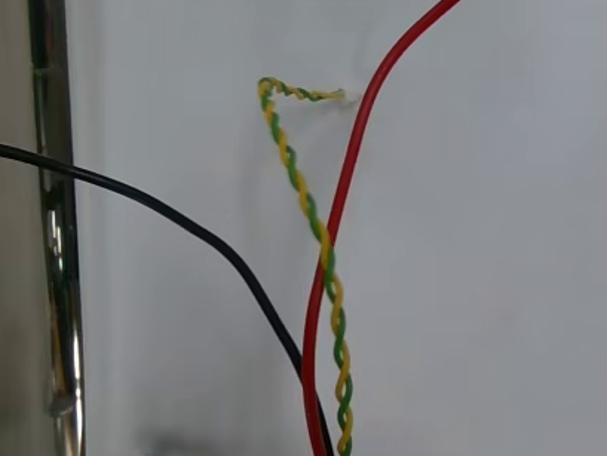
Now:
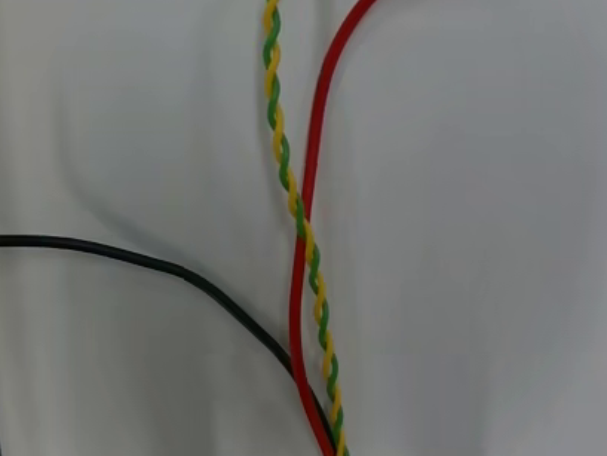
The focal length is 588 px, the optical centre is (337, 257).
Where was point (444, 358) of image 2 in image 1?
[389, 278]
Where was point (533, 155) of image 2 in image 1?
[448, 140]
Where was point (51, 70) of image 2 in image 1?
[141, 75]
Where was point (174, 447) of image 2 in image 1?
[204, 335]
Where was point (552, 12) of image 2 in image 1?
[459, 49]
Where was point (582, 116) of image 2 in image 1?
[480, 116]
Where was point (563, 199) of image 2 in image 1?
[468, 170]
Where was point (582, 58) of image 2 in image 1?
[479, 78]
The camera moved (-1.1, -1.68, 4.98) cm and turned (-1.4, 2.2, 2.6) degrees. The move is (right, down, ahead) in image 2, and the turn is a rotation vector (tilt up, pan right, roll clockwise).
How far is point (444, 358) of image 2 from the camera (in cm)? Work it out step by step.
Same point in image 1: (389, 278)
Lens distortion: small
With the camera's turn undone = (389, 278) rotated by (1.4, -2.2, -2.6) degrees = (367, 262)
Shift in y = 262 - 358 = -96 px
Pixels from centre = 262 - 257 = 5 px
Depth = (focal length · move down - pixels from centre · move ahead) / shift = (588 · (-1.68) - 5 · 4.98) / (-96) = (-987.84 - 24.9) / (-96) = -1012.74 / (-96) = 10.5 cm
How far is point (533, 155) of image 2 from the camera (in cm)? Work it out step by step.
Same point in image 1: (448, 140)
Lens distortion: small
With the camera's turn undone = (448, 140) rotated by (1.4, -2.2, -2.6) degrees = (420, 121)
Shift in x = 420 - 533 = -113 px
Pixels from centre = 420 - 337 = 83 px
Depth = (focal length · move right - pixels from centre · move ahead) / shift = (588 · (-1.1) - 83 · 4.98) / (-113) = (-646.8 - 413.34) / (-113) = -1060.14 / (-113) = 9.4 cm
